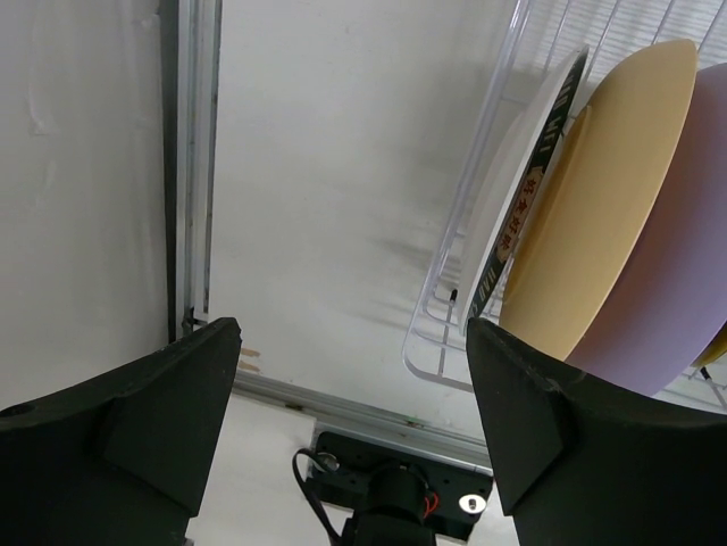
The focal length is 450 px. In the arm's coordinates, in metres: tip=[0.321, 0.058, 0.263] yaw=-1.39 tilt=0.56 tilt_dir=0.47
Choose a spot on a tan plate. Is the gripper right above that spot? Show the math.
Tan plate: at (619, 147)
Going straight down, the gripper lands at: (412, 196)
Error right in the image ~ 0.100 m
Error up in the image ~ 0.054 m
Image right, in the arm's axes = (cos(yaw), sin(yaw)) = (cos(-1.39), sin(-1.39)) = (0.180, -0.984)
Image up, in the arm's axes = (-sin(yaw), cos(yaw)) = (0.984, 0.180)
Move = error right * image right + error up * image up = 0.100 * (0.180, -0.984) + 0.054 * (0.984, 0.180) = (0.071, -0.089) m
Goal = tip + move = (0.321, 0.058) + (0.071, -0.089) = (0.392, -0.031) m
Length of the move = sqrt(0.071**2 + (-0.089)**2) = 0.114 m
Lined up (within 0.02 m)? 0.114 >= 0.02, so no
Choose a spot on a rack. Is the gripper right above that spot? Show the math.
Rack: at (546, 29)
Going straight down, the gripper lands at: (412, 196)
Error right in the image ~ 0.095 m
Error up in the image ~ 0.124 m
Image right, in the arm's axes = (cos(yaw), sin(yaw)) = (cos(-1.39), sin(-1.39)) = (0.180, -0.984)
Image up, in the arm's axes = (-sin(yaw), cos(yaw)) = (0.984, 0.180)
Move = error right * image right + error up * image up = 0.095 * (0.180, -0.984) + 0.124 * (0.984, 0.180) = (0.139, -0.071) m
Goal = tip + move = (0.321, 0.058) + (0.139, -0.071) = (0.460, -0.013) m
Length of the move = sqrt(0.139**2 + (-0.071)**2) = 0.156 m
Lined up (within 0.02 m)? 0.156 >= 0.02, so no
